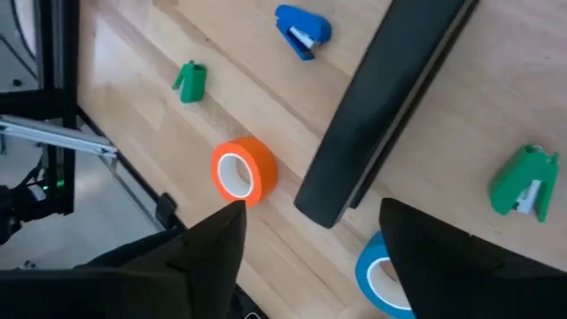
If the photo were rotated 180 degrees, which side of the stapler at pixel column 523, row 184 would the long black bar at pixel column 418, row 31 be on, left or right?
Right.
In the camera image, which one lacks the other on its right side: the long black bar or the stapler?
The stapler.
